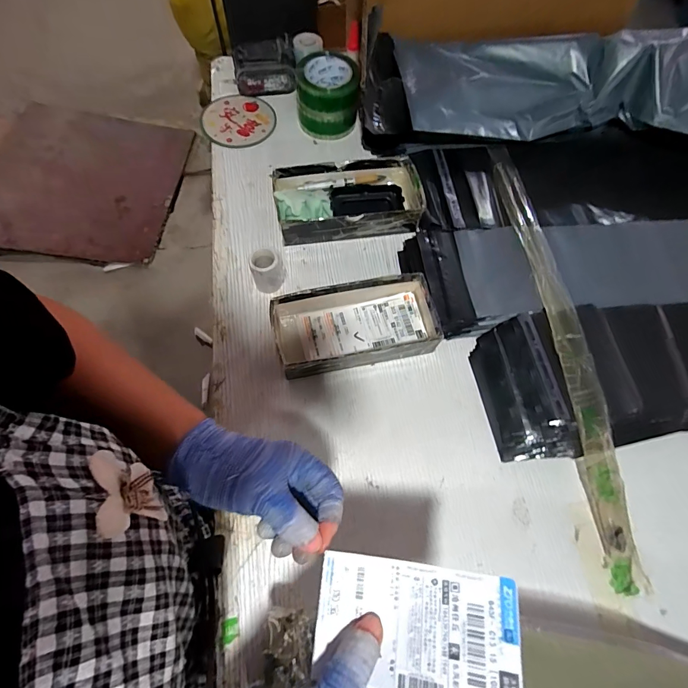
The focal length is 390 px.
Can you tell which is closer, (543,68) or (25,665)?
(25,665)

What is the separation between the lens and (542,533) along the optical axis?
18.36 inches

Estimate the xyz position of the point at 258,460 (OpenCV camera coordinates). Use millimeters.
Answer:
(-65, 88, 293)

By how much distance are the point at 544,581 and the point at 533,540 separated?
0.135 ft

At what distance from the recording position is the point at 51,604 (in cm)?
17.3

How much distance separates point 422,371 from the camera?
0.54 m

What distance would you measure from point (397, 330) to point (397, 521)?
0.25 m

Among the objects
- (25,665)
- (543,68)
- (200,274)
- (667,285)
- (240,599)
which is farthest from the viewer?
(200,274)

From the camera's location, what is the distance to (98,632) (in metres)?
0.19

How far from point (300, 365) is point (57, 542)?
30.9cm

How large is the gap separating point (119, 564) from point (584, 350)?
0.55m

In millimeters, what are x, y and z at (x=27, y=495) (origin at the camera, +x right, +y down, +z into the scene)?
(-145, 69, 177)

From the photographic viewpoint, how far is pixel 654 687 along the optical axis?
1.121 ft

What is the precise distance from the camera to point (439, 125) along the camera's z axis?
2.098 ft

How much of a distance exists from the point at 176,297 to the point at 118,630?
4.578ft

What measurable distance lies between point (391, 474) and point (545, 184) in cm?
66.6

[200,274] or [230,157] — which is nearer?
[230,157]

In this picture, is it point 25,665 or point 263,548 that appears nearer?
point 25,665

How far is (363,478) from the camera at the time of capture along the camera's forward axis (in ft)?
1.58

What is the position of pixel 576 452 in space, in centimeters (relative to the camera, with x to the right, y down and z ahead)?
(28.9, 13.5, 48.1)

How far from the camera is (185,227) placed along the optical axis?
154.3 centimetres

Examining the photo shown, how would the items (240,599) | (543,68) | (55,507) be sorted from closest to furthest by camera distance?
(55,507) → (240,599) → (543,68)

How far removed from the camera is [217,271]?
0.59 metres
